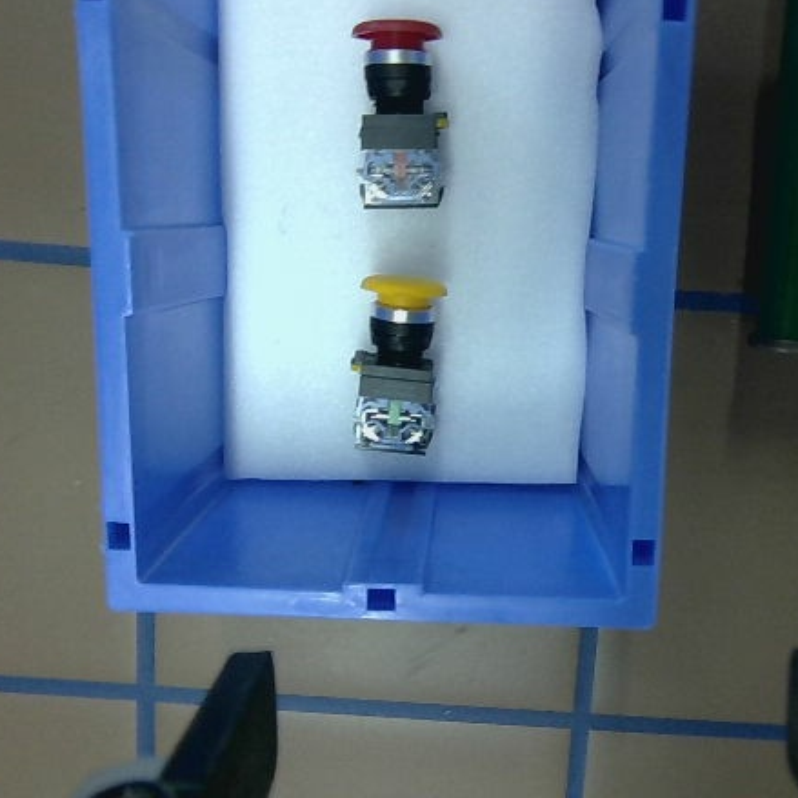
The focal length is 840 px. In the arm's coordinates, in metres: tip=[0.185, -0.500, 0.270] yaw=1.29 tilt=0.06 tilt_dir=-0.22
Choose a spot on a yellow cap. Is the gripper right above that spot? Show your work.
Yellow cap: pixel (399, 289)
Going straight down, the gripper lands at: (496, 392)
Gap right in the picture ≈ -0.047 m
Gap up in the picture ≈ 0.053 m
Picture right, in the arm's axes = (cos(yaw), sin(yaw)) = (cos(1.29), sin(1.29)) = (0.277, 0.961)
Picture up, in the arm's axes = (-sin(yaw), cos(yaw)) = (-0.961, 0.277)
Move = gap right × picture right + gap up × picture up = -0.047 × (0.277, 0.961) + 0.053 × (-0.961, 0.277) = (-0.064, -0.030) m
Target = tip + move = (0.185, -0.500) + (-0.064, -0.030) = (0.121, -0.530) m
Distance to move = √((-0.064)² + (-0.030)²) = 0.071 m
Lined up (within 0.02 m)? 0.071 ≥ 0.02, so no
